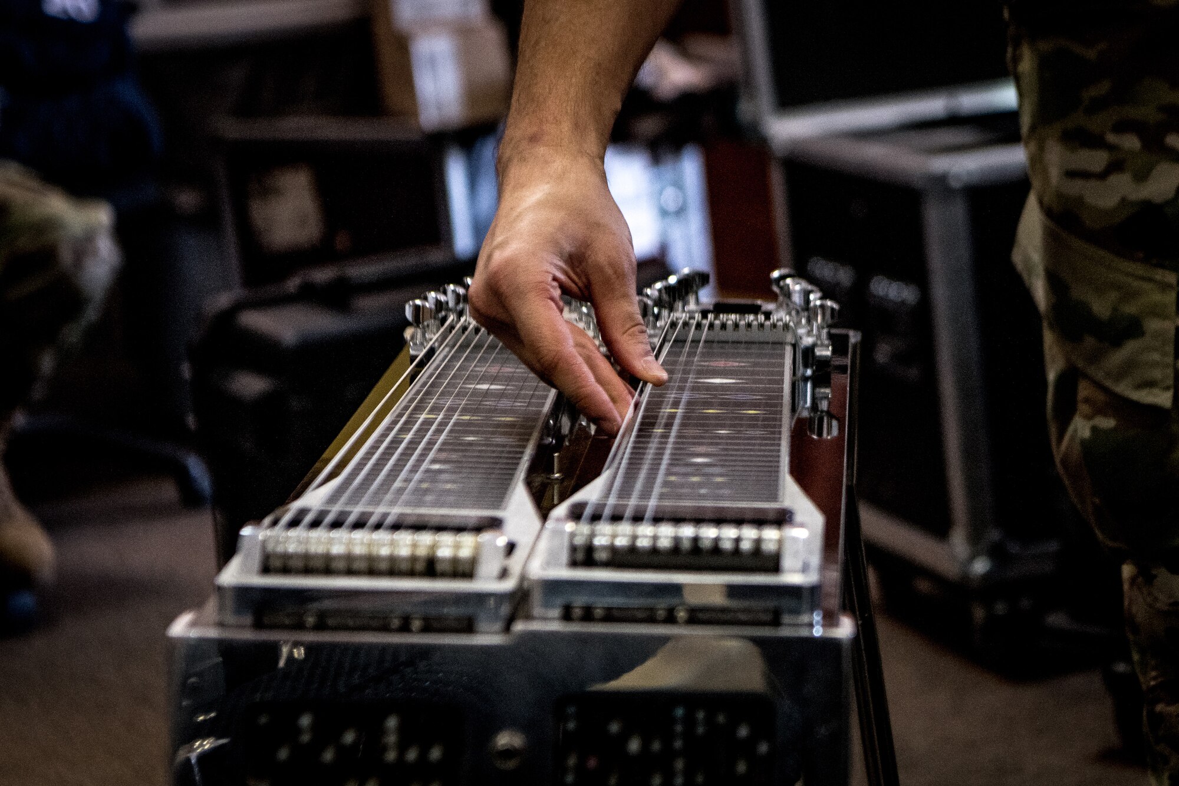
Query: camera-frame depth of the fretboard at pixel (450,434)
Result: 1.23 m
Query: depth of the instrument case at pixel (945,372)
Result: 2.41 m
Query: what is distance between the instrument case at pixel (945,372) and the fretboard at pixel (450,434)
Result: 1.29 m
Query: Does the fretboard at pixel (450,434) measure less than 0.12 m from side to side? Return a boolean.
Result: True
